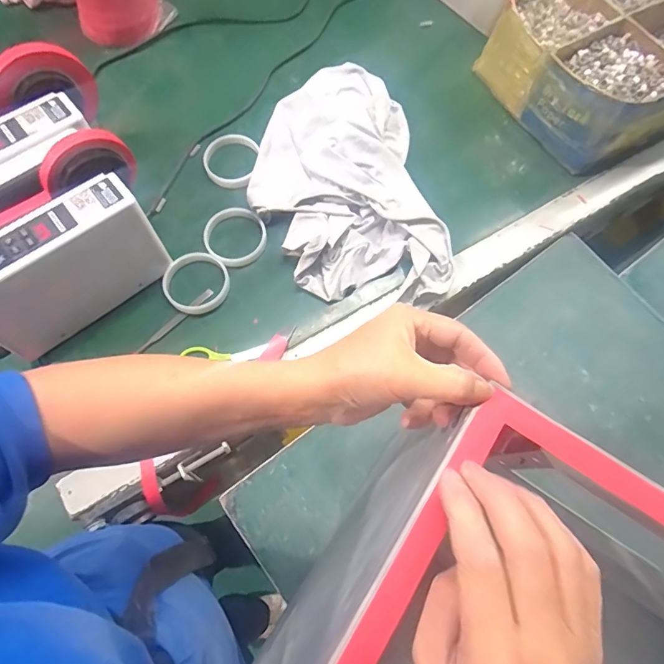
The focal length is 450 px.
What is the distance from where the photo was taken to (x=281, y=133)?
2.124ft

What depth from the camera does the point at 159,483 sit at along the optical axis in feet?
1.707

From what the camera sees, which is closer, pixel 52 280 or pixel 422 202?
pixel 52 280

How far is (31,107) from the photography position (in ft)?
1.706

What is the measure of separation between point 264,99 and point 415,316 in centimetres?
59.6

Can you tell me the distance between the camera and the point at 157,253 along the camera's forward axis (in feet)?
1.868

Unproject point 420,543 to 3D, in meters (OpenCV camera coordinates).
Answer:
(0.044, 0.105, 0.224)

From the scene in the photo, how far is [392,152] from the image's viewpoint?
2.143 ft

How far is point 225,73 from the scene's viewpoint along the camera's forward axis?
0.715m

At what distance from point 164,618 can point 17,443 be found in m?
0.208

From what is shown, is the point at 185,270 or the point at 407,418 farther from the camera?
the point at 185,270

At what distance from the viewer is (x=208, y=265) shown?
23.51 inches

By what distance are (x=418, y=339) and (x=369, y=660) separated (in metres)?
0.160

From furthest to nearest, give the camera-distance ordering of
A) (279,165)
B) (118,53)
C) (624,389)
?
(118,53), (279,165), (624,389)

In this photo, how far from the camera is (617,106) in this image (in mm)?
581

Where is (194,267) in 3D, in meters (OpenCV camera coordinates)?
(-0.182, -0.085, 0.599)

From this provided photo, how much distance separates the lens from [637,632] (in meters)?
0.540

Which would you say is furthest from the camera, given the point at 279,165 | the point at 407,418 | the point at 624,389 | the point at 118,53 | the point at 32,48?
the point at 118,53

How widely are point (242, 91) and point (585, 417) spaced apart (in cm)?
68.3

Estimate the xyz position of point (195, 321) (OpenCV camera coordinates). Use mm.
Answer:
(-177, -13, 585)

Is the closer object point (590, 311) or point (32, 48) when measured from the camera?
point (32, 48)

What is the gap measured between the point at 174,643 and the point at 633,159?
33.22 inches

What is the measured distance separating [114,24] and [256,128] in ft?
0.956
